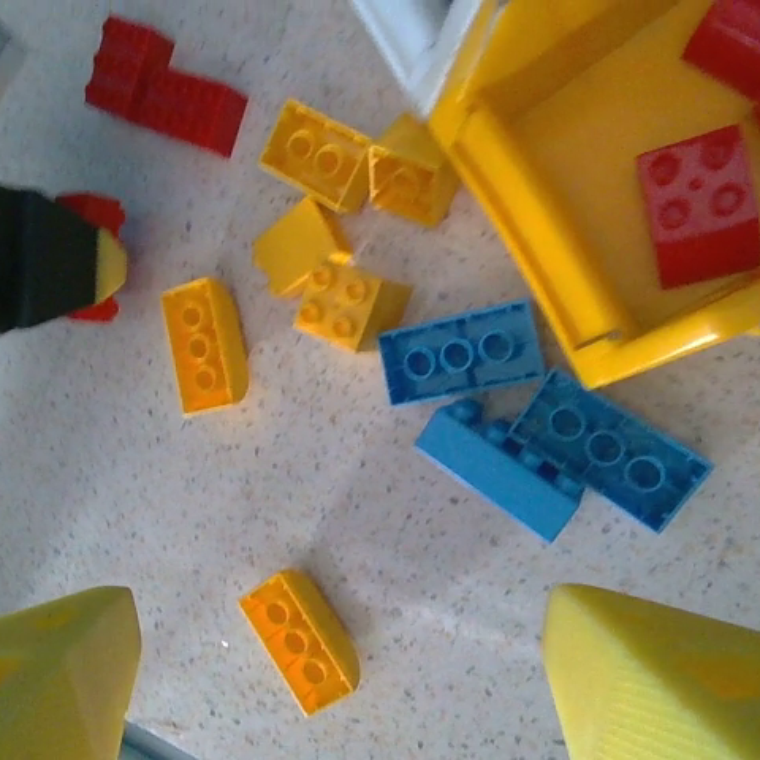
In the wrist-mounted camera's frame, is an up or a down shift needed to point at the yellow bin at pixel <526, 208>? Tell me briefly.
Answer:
It has to go up to point at the yellow bin at pixel <526, 208>.
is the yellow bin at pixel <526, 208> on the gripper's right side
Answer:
yes
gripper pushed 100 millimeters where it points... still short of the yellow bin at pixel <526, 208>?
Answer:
yes
